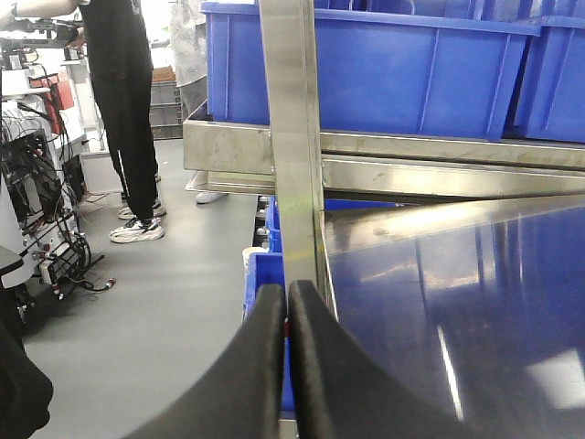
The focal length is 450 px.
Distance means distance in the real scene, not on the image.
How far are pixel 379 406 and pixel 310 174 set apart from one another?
562 mm

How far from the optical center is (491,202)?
0.612m

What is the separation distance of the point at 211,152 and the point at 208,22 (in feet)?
0.593

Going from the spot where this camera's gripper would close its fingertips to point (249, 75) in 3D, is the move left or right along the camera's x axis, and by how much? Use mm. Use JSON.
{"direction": "left", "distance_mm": 51}

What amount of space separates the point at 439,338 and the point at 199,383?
340mm

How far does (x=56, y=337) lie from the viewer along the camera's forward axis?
6.016 feet

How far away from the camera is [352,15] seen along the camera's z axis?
610 mm

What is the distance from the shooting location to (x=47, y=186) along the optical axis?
7.022 feet

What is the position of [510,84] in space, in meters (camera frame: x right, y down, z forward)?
(0.319, -0.166, 0.641)

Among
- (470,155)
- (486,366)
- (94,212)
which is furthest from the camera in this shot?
(94,212)

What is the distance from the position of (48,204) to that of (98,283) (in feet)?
1.460

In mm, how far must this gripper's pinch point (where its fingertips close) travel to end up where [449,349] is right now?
287

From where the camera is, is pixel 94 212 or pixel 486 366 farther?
pixel 94 212

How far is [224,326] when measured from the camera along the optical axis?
5.996 ft

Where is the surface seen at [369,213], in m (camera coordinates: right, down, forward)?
(0.117, 0.015, 0.610)

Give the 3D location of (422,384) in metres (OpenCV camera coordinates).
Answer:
(0.101, 0.132, 0.332)

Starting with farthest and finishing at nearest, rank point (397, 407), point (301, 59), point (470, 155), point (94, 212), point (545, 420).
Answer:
point (94, 212), point (470, 155), point (301, 59), point (545, 420), point (397, 407)

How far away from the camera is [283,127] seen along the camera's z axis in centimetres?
60.2

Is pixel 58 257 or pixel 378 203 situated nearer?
pixel 378 203

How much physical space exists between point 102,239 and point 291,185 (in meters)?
2.353

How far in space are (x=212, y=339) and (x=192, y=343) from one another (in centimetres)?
7.7

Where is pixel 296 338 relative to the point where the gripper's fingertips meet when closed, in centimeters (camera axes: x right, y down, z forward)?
(0.3, 0.1, -1.8)

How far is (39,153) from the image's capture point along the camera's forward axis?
222.6 cm

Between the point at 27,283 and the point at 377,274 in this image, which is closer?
the point at 377,274

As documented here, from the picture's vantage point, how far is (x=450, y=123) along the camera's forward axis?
25.99 inches

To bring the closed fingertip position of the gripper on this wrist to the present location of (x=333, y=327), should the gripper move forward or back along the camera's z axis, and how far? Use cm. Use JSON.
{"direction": "back", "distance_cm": 2.6}

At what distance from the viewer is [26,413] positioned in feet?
2.558
